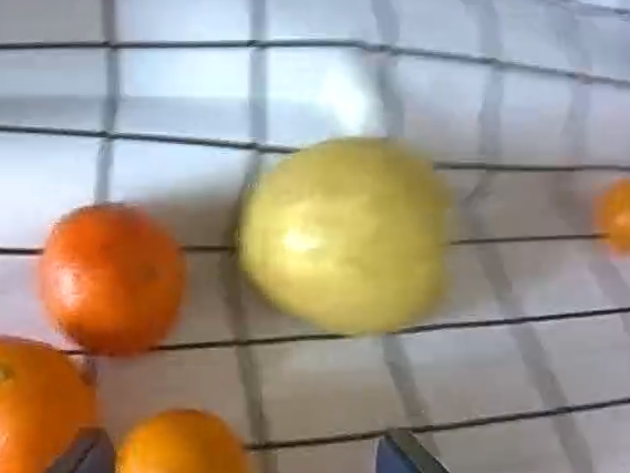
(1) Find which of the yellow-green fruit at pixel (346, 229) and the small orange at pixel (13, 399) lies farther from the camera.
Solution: the yellow-green fruit
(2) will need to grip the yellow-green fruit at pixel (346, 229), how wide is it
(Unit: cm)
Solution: about 6.1 centimetres
